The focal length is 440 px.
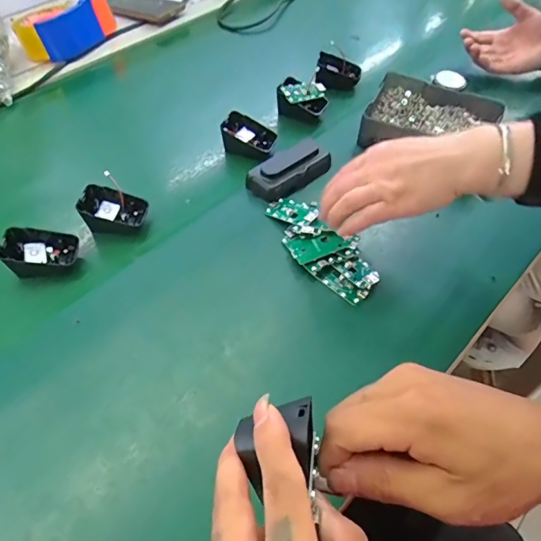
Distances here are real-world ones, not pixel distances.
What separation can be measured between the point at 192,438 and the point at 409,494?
19.5cm

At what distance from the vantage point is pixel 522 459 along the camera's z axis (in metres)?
0.203

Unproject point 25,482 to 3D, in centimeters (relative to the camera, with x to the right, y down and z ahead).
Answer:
(-19.0, 16.4, 34.0)

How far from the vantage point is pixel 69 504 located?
33.0 cm

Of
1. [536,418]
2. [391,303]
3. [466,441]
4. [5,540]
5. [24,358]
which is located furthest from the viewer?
[391,303]

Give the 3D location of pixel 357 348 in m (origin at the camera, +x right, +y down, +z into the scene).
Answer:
(0.084, 0.075, 0.426)

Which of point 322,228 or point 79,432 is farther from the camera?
point 322,228

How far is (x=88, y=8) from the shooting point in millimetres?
724

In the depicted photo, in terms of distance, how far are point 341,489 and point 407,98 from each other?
0.532m

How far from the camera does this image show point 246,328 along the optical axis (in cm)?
41.6

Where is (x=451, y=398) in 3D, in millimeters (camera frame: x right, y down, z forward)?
(86, 61, 210)

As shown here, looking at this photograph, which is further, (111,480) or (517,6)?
(517,6)

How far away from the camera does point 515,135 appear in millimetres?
351

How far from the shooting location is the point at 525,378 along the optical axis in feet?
3.202

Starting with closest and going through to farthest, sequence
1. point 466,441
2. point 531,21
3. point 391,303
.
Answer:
point 466,441 < point 391,303 < point 531,21

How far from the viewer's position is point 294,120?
2.064 feet

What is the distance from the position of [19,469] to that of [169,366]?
136 millimetres

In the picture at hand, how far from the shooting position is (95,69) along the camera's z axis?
0.787 metres

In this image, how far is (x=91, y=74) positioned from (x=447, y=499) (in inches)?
33.21

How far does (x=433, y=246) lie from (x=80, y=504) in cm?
40.1

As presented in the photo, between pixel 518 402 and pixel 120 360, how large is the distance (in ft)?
0.997

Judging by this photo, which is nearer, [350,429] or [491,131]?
[350,429]

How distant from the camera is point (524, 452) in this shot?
0.204 meters
